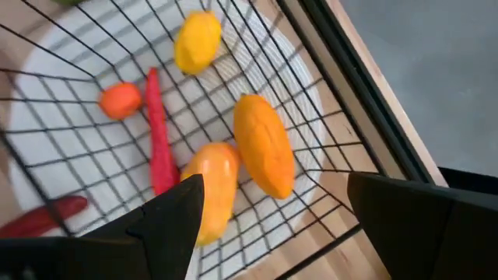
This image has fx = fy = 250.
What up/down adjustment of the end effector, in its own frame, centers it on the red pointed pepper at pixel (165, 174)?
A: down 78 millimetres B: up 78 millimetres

A

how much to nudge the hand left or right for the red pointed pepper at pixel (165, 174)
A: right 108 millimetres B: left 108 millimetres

B

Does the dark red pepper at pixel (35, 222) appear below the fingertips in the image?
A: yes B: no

A

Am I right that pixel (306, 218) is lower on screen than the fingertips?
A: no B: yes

B

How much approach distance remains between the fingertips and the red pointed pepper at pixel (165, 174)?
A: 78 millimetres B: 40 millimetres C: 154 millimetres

C

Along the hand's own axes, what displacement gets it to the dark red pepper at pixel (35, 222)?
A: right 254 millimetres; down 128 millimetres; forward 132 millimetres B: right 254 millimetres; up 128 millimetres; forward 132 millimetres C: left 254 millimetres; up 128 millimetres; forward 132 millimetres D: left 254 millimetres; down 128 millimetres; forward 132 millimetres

D

